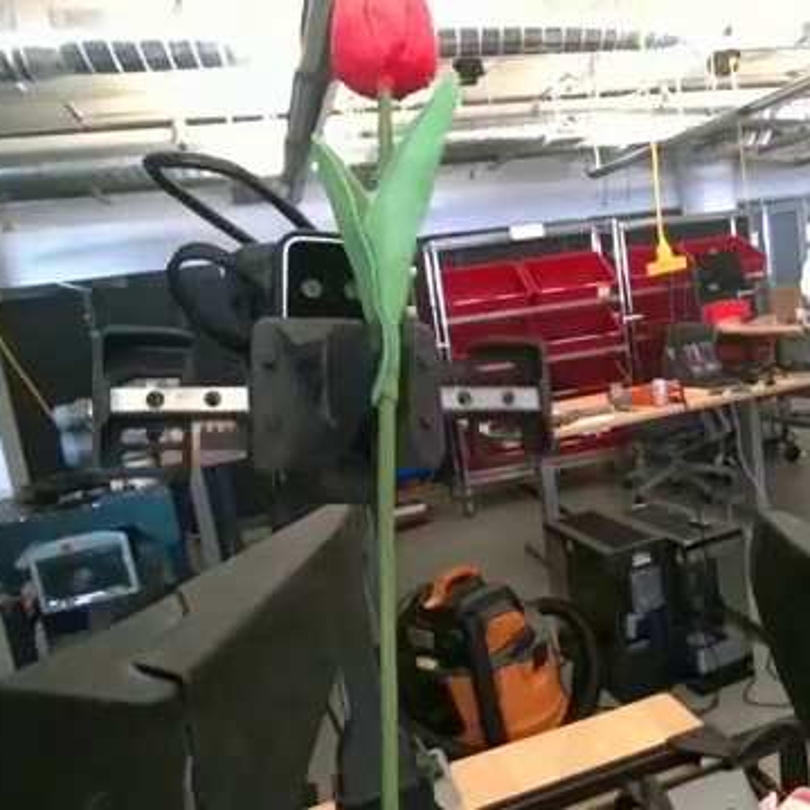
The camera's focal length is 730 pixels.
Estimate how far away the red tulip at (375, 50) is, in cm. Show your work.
Real span ≈ 3.4 cm
Endpoints: (331, 50), (437, 50)
Span in pixels = 437 − 331 = 106 px
Distance from the camera = focal length × real span ÷ span in pixels = 730 × 3.4 ÷ 106 = 23.4 cm
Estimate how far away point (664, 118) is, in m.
5.08
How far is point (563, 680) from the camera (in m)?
2.20
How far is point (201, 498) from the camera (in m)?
2.60
